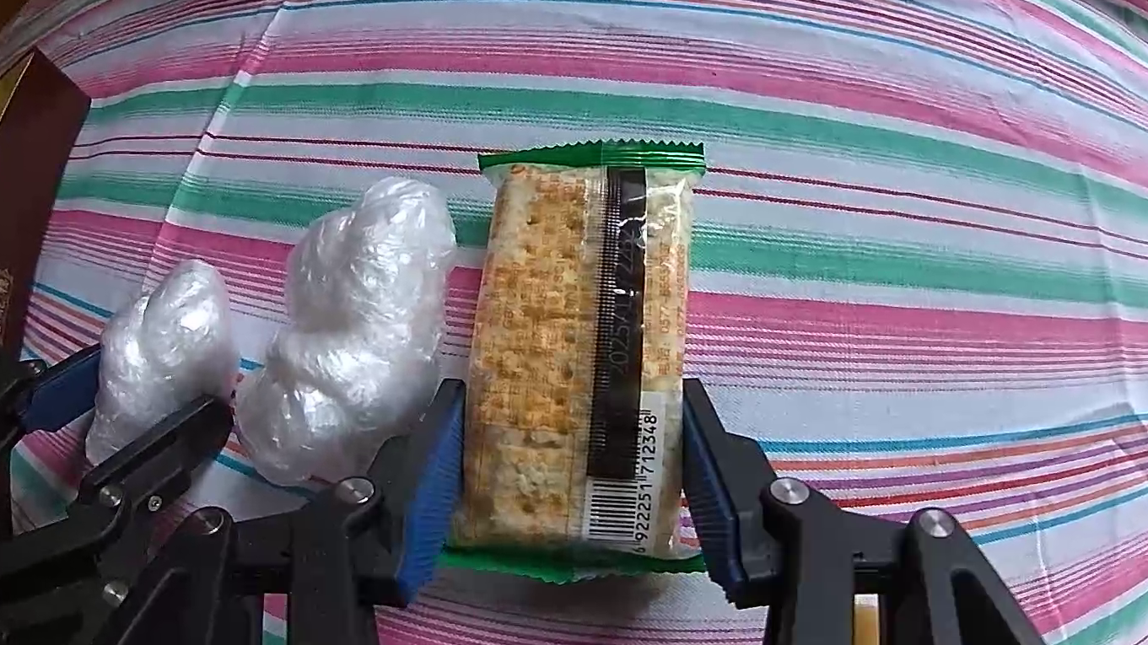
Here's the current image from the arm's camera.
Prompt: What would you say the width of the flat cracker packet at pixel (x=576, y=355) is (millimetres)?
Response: 47

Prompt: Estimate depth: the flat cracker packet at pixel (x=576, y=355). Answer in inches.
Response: 4.3

